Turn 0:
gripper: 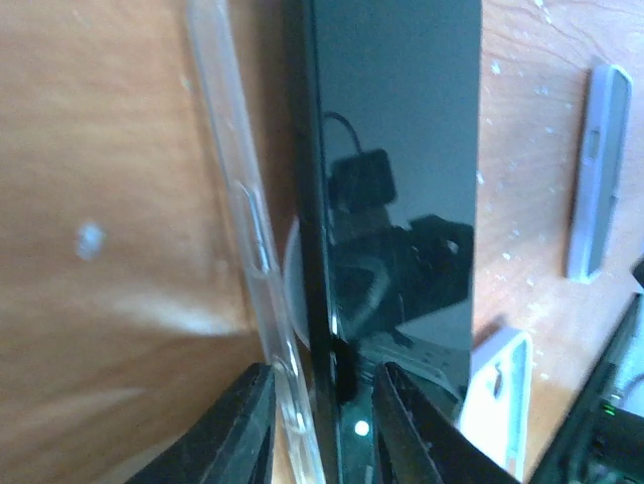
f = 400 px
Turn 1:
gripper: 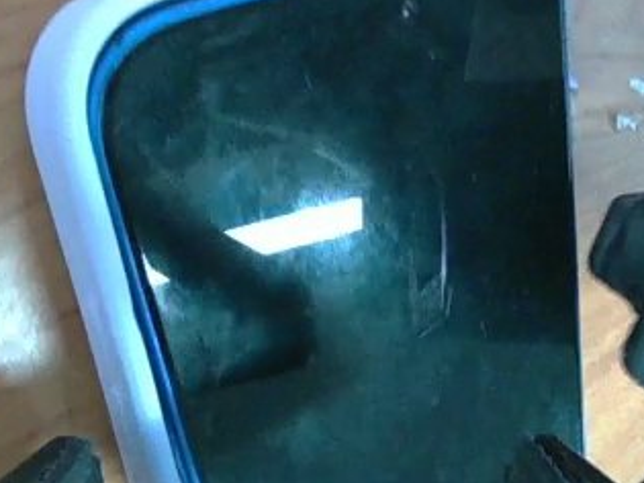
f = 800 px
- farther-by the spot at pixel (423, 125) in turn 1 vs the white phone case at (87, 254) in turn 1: 2 centimeters
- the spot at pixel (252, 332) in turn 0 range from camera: 9 centimeters
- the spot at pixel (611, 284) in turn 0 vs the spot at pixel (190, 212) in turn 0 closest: the spot at pixel (190, 212) in turn 0
